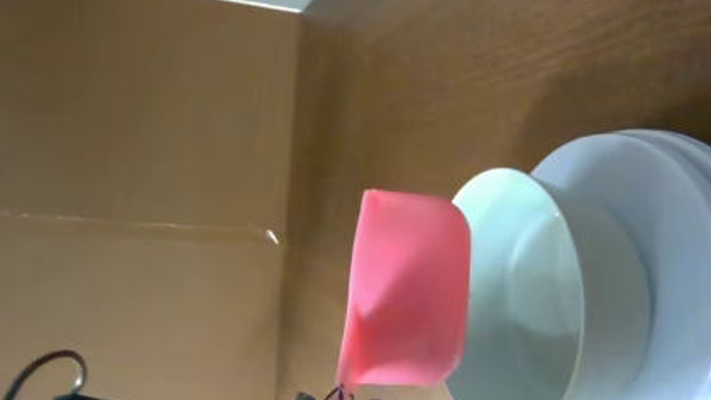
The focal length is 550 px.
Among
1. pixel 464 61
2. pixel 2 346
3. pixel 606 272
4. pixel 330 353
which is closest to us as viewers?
pixel 606 272

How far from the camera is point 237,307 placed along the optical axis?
3.293ft

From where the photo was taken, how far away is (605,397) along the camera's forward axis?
0.711 feet

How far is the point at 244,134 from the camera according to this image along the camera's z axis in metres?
0.999

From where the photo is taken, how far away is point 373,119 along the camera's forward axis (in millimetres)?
641

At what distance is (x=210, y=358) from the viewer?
3.249 feet

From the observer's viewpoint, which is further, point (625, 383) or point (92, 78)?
point (92, 78)

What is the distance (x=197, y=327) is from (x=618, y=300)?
35.00 inches

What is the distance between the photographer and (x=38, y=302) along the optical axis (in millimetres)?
901

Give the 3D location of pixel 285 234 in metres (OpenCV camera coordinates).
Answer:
(-0.131, 0.065, 1.024)

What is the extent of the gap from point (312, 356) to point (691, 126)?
65.2 cm

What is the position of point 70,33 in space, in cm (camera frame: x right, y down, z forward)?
(-46.9, -27.4, 90.9)

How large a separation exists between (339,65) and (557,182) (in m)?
0.547

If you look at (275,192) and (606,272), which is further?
(275,192)

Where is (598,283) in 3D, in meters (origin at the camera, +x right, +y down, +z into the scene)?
(0.088, 0.030, 0.198)

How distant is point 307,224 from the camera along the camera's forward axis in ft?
2.924

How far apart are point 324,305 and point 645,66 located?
22.32 inches

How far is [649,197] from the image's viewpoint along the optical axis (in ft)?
0.734

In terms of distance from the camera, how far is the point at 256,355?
40.07 inches

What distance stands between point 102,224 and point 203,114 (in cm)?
25.7

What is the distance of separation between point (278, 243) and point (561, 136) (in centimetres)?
74.7

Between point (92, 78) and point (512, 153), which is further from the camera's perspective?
point (92, 78)

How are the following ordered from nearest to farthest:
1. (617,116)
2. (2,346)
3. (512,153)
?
(617,116) < (512,153) < (2,346)
